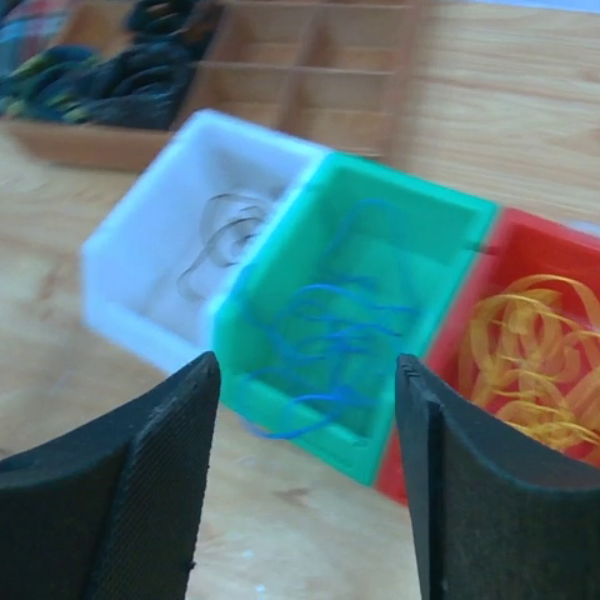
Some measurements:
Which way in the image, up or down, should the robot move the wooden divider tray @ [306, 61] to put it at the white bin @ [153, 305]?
down
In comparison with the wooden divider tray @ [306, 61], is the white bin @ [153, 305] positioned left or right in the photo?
left
